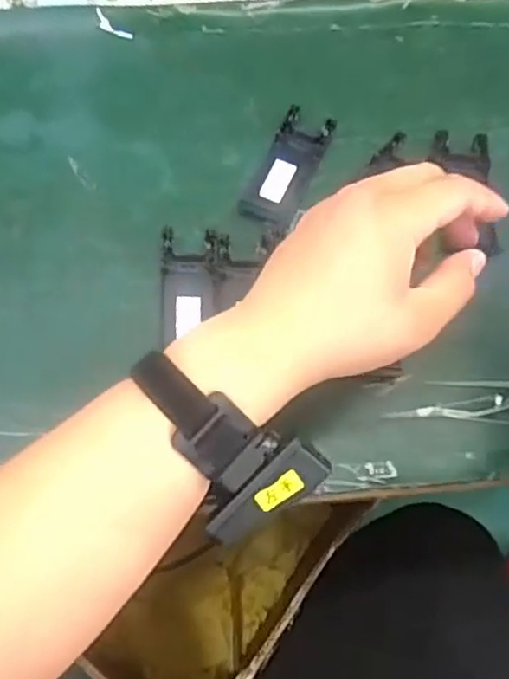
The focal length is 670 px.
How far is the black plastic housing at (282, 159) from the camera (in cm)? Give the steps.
Edges: (299, 106), (247, 216)
Physical span ≈ 8.9 cm
Span in the image = sqrt((299 - 247)^2 + (216 - 106)^2) = 122 px
Distance = focal length * physical span / span in the image = 670 * 8.9 / 122 = 48.9 cm
